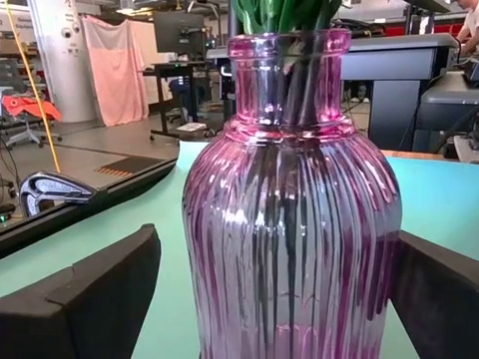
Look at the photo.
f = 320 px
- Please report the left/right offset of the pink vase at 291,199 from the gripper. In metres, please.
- Right by 0.003 m
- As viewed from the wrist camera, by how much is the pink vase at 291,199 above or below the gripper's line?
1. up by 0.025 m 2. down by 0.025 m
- 1. up by 0.025 m
